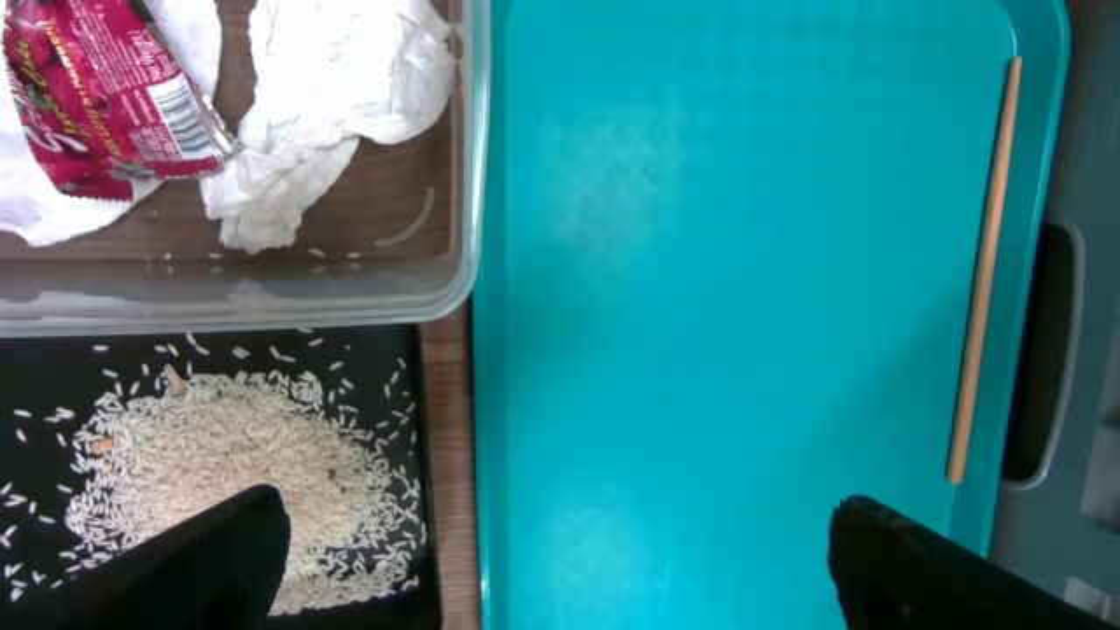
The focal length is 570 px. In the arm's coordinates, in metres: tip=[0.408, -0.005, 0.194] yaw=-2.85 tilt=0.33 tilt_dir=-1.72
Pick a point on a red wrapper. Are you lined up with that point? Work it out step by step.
Red wrapper: at (123, 125)
Where the gripper would land: (503, 323)
Error right in the picture ≈ -0.151 m
Error up in the picture ≈ 0.087 m
Picture right, in the arm's axes = (cos(yaw), sin(yaw)) = (cos(-2.85), sin(-2.85)) = (-0.958, -0.287)
Picture up, in the arm's axes = (-sin(yaw), cos(yaw)) = (0.287, -0.958)
Move = error right × picture right + error up × picture up = -0.151 × (-0.958, -0.287) + 0.087 × (0.287, -0.958) = (0.170, -0.040) m
Goal = tip + move = (0.408, -0.005) + (0.170, -0.040) = (0.578, -0.045) m
Length of the move = √(0.170² + (-0.040)²) = 0.175 m
Lined up (within 0.02 m)? 0.175 ≥ 0.02, so no
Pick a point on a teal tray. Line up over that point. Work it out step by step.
Teal tray: at (737, 177)
Where the gripper would land: (503, 323)
Error right in the picture ≈ 0.120 m
Error up in the picture ≈ 0.074 m
Picture right, in the arm's axes = (cos(yaw), sin(yaw)) = (cos(-2.85), sin(-2.85)) = (-0.958, -0.287)
Picture up, in the arm's axes = (-sin(yaw), cos(yaw)) = (0.287, -0.958)
Move = error right × picture right + error up × picture up = 0.120 × (-0.958, -0.287) + 0.074 × (0.287, -0.958) = (-0.094, -0.105) m
Goal = tip + move = (0.408, -0.005) + (-0.094, -0.105) = (0.314, -0.110) m
Length of the move = √((-0.094)² + (-0.105)²) = 0.141 m
Lined up before moving (within 0.02 m)? 0.141 ≥ 0.02, so no
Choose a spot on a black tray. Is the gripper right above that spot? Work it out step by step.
Black tray: at (53, 377)
Where the gripper would land: (503, 323)
Error right in the picture ≈ -0.209 m
Error up in the picture ≈ -0.023 m
Picture right, in the arm's axes = (cos(yaw), sin(yaw)) = (cos(-2.85), sin(-2.85)) = (-0.958, -0.287)
Picture up, in the arm's axes = (-sin(yaw), cos(yaw)) = (0.287, -0.958)
Move = error right × picture right + error up × picture up = -0.209 × (-0.958, -0.287) + (-0.023) × (0.287, -0.958) = (0.194, 0.082) m
Goal = tip + move = (0.408, -0.005) + (0.194, 0.082) = (0.602, 0.077) m
Length of the move = √(0.194² + 0.082²) = 0.211 m
Lined up (within 0.02 m)? 0.211 ≥ 0.02, so no
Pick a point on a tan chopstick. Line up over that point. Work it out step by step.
Tan chopstick: at (1001, 160)
Where the gripper would land: (503, 323)
Error right in the picture ≈ 0.270 m
Error up in the picture ≈ 0.086 m
Picture right, in the arm's axes = (cos(yaw), sin(yaw)) = (cos(-2.85), sin(-2.85)) = (-0.958, -0.287)
Picture up, in the arm's axes = (-sin(yaw), cos(yaw)) = (0.287, -0.958)
Move = error right × picture right + error up × picture up = 0.270 × (-0.958, -0.287) + 0.086 × (0.287, -0.958) = (-0.234, -0.160) m
Goal = tip + move = (0.408, -0.005) + (-0.234, -0.160) = (0.174, -0.165) m
Length of the move = √((-0.234)² + (-0.160)²) = 0.283 m
Lined up before moving (within 0.02 m)? 0.283 ≥ 0.02, so no
